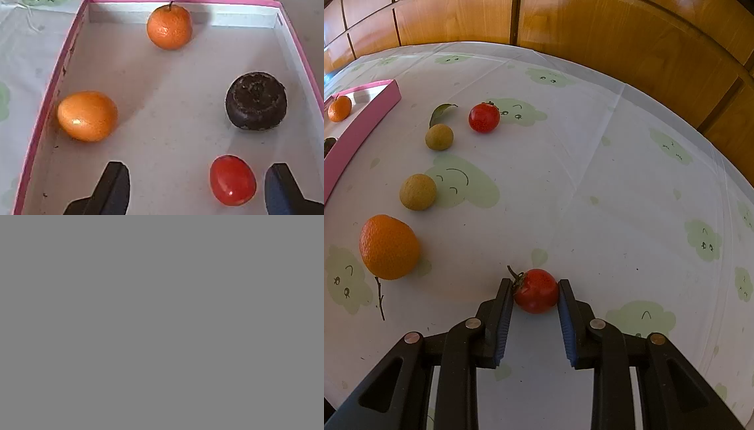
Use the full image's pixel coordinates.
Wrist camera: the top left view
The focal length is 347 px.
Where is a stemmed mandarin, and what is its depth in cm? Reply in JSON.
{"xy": [169, 26], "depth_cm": 28.2}
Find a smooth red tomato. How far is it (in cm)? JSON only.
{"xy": [233, 180], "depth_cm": 19.2}
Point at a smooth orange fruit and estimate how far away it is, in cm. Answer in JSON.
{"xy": [87, 116], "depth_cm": 20.9}
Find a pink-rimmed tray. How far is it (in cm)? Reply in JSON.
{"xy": [313, 95], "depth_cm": 24.3}
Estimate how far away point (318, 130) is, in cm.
23.3
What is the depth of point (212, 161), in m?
0.206
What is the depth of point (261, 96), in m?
0.237
